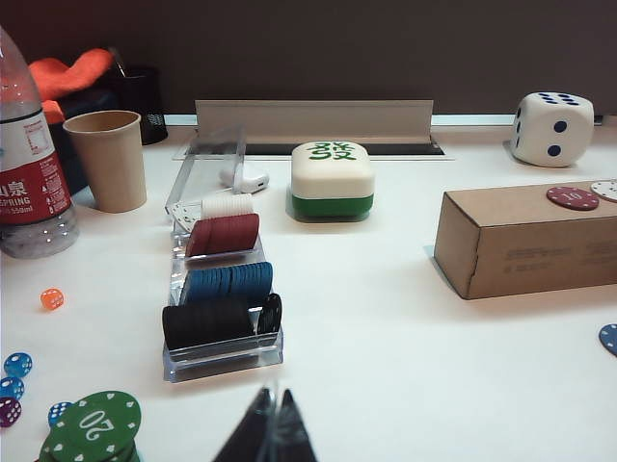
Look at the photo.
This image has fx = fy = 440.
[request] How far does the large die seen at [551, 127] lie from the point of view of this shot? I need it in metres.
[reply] 0.562 metres.
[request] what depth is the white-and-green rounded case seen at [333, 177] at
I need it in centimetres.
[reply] 43.2 centimetres.
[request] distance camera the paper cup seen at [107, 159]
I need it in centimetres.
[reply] 44.3 centimetres.
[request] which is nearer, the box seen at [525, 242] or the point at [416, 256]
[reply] The box seen at [525, 242].
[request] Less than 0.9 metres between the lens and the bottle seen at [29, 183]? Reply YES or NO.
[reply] YES.
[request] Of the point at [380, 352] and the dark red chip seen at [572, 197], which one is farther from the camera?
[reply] The dark red chip seen at [572, 197].
